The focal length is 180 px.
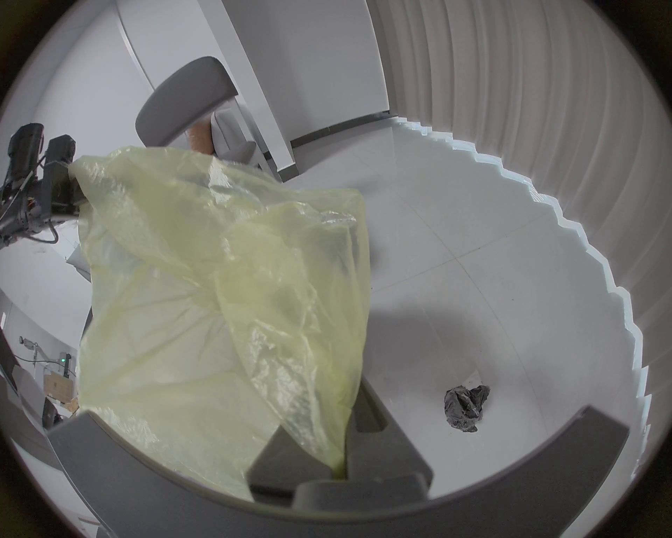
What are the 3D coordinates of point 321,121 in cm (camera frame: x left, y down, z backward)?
(15.4, -145.8, -147.5)

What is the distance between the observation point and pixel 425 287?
52.8 cm

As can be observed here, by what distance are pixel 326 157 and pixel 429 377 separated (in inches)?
57.77

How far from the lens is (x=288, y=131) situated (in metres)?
1.486

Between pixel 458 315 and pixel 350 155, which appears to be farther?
pixel 350 155

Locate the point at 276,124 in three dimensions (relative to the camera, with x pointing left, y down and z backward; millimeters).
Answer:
(372, -895, -902)

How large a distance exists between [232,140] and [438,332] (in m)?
1.365

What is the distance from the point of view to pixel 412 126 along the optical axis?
131.5 cm

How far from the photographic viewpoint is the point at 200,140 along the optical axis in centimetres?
75.1

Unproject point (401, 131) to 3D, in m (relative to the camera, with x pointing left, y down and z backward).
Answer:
(-0.561, -1.204, -1.294)

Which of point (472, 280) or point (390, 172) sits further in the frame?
point (390, 172)

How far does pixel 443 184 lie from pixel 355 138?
101.6cm

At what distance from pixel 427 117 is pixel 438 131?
0.560ft

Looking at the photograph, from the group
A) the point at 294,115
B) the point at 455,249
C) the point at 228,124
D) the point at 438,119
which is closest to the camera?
the point at 455,249

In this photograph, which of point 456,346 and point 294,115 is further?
point 294,115

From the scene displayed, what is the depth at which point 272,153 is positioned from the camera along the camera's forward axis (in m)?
1.042

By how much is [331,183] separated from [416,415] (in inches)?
43.66

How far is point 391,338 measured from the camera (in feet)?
1.555

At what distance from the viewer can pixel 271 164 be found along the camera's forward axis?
5.015ft

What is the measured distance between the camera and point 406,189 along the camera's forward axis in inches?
31.93

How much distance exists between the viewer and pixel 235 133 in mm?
848

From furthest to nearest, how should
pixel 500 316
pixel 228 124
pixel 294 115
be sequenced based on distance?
pixel 294 115 > pixel 228 124 > pixel 500 316

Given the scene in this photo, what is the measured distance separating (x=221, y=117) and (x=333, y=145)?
931 mm
